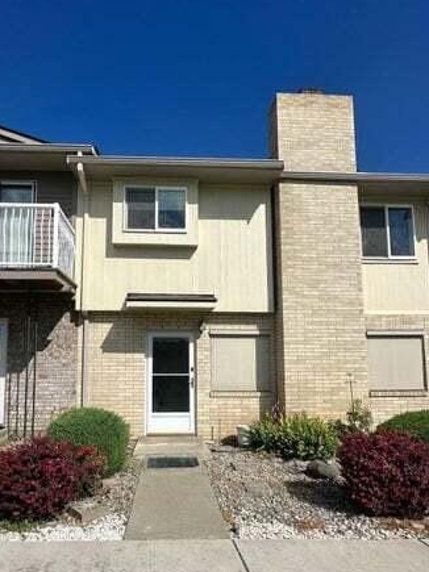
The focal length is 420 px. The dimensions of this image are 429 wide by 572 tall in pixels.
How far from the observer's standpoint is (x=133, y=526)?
438 centimetres

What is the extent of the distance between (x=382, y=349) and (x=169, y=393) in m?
5.29

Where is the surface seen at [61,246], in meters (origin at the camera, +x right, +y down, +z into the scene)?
(-3.31, -0.84, 8.87)

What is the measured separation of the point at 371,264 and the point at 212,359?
462cm

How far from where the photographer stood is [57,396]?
349 inches

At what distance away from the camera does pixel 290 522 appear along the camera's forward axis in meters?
4.71

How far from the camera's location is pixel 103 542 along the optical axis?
396 centimetres

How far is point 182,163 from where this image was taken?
9.83 meters

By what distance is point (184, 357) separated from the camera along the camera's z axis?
980 cm

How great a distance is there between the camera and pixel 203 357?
977cm

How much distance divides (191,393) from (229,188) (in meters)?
5.10

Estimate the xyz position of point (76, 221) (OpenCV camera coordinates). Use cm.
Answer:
(-328, -151, 988)

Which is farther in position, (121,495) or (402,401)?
(402,401)

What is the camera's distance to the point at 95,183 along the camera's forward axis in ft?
33.5

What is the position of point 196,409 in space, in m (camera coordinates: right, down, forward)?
(-0.42, 2.90, 9.46)

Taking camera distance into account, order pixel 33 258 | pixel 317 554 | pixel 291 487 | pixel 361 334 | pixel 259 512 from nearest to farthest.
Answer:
pixel 317 554, pixel 259 512, pixel 291 487, pixel 33 258, pixel 361 334

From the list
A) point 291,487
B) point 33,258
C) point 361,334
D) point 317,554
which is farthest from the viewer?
point 361,334

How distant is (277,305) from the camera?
1015cm

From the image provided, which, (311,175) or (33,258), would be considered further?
(311,175)

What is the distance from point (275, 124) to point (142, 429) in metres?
8.08

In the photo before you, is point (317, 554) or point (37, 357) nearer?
point (317, 554)

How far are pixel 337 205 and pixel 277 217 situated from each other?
56.8 inches

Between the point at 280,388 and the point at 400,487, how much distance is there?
4.60 meters
